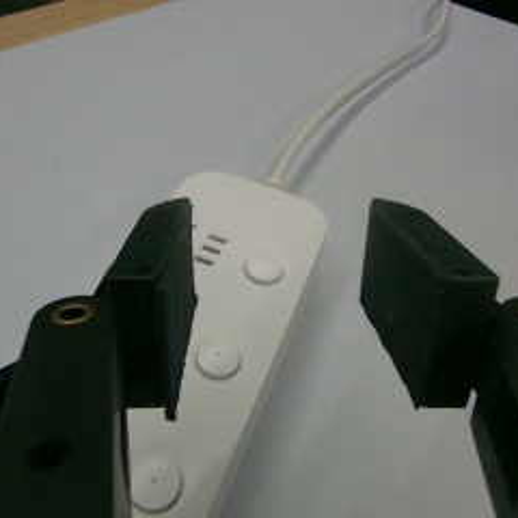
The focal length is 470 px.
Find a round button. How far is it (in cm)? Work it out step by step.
Position in the image: (219, 359)
Edge pixels: (197, 360), (240, 360)
Size in the image = 240 - 197 = 43 px
True size ≈ 1.4 cm
Depth = focal length · true size / size in the image = 470 · 1.4 / 43 = 15.3 cm
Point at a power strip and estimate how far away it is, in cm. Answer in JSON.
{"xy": [260, 227], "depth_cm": 19.8}
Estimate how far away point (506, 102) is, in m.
0.345
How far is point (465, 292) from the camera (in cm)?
7.7
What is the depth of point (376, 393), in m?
0.186
